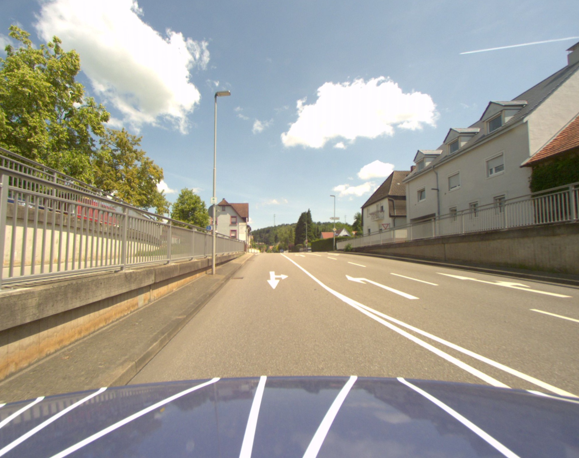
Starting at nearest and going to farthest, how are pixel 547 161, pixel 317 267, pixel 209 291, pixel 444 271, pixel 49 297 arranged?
pixel 49 297
pixel 209 291
pixel 444 271
pixel 317 267
pixel 547 161

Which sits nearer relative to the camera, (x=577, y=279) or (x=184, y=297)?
(x=184, y=297)

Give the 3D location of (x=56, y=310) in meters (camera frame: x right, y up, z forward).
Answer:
(-2.90, -1.00, 2.98)

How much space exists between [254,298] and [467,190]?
22.3 metres

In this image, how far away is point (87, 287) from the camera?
399cm

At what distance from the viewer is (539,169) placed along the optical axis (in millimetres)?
17648

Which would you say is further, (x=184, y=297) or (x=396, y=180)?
(x=396, y=180)

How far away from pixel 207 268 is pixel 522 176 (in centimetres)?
2048

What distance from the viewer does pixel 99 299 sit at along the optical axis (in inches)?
151

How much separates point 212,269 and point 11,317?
8.83m

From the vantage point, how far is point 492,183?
21.0 meters

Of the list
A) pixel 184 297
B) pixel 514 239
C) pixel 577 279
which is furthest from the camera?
pixel 514 239

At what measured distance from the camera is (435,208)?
2718 centimetres

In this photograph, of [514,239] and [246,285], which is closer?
[246,285]

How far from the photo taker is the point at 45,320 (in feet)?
9.23

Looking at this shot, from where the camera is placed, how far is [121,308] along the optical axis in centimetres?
458

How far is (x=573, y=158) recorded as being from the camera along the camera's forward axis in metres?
16.2

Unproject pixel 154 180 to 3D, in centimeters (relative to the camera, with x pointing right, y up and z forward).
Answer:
(-1084, 383, 2035)

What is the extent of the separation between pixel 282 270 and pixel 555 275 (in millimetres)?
10589

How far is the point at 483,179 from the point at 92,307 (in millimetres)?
25496

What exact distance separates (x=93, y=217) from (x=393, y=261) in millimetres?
17843

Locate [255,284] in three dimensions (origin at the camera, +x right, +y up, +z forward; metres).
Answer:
(-1.41, -2.19, 10.26)

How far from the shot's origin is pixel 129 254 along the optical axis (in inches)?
202
